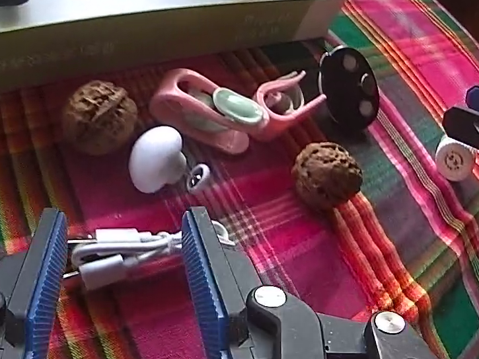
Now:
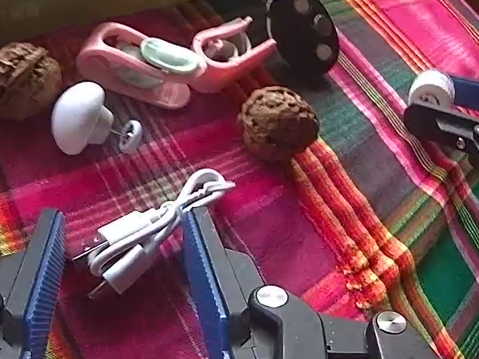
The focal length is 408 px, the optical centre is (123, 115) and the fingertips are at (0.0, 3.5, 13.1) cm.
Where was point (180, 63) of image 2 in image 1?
[247, 114]
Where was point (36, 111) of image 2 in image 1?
[114, 148]
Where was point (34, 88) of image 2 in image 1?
[115, 127]
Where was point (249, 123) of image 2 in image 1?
[304, 174]
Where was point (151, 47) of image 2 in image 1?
[222, 97]
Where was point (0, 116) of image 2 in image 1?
[77, 149]
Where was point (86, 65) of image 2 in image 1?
[159, 107]
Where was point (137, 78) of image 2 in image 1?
[203, 123]
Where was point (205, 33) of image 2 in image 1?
[266, 85]
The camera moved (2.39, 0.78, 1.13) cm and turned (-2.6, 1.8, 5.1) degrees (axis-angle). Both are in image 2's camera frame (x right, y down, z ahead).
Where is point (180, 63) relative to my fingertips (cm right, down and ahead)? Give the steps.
In image 1: (247, 114)
Lens distortion: too large to triangulate
Depth ~ 15.2 cm
Right of the camera = (x - centre x) * depth / focal length = (180 - 123) * 15.2 / 408 = 2.1 cm
Down from the camera = (y - centre y) * depth / focal length = (63 - 115) * 15.2 / 408 = -1.9 cm
From the fingertips = (right, down, depth) - fingertips = (2.1, -1.9, 15.2) - (0.0, 3.5, 13.1) = (2.1, -5.4, 2.1) cm
Is that point where the fingertips would close? no
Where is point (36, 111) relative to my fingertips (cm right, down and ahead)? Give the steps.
In image 1: (114, 148)
Lens distortion: small
Without the rotation = (114, 148) rotated by (2.6, -1.8, -5.1) degrees = (103, 131)
Parallax in x = 103 - 36 = 67 px
Pixels from centre = 103 - 123 = -20 px
Depth = (focal length * move right - pixels from centre * move ahead) / parallax = (408 * 2.39 - (-20) * 1.13) / 67 = (975.12 - (-22.6)) / 67 = 997.72 / 67 = 14.9 cm
Right of the camera = (x - centre x) * depth / focal length = (36 - 123) * 14.9 / 408 = -3.2 cm
Down from the camera = (y - centre y) * depth / focal length = (111 - 115) * 14.9 / 408 = -0.1 cm
From the fingertips = (right, down, depth) - fingertips = (-3.2, -0.1, 14.9) - (0.0, 3.5, 13.1) = (-3.2, -3.6, 1.8) cm
Is that point where the fingertips would close? no
